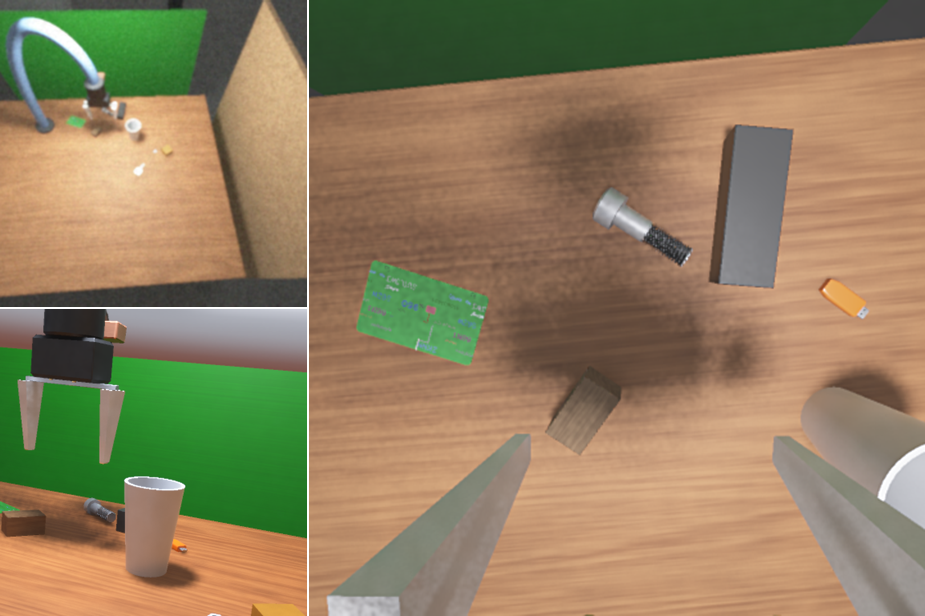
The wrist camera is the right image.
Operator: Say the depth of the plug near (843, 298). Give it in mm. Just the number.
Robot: 243
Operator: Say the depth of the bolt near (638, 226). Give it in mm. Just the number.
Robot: 232
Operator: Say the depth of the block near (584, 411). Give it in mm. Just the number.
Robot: 243
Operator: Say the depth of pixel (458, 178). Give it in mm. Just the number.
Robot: 253
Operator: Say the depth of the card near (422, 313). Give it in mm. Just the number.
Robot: 265
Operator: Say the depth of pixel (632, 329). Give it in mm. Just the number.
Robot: 261
